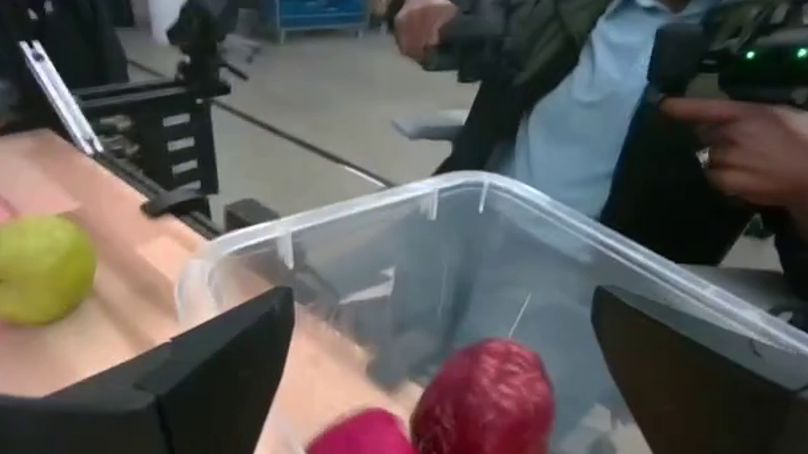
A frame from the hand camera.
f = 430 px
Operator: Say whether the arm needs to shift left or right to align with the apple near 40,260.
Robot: left
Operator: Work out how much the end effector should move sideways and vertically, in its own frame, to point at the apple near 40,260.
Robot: 10.2 inches left and 2.4 inches down
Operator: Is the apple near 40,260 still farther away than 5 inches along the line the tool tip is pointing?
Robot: yes
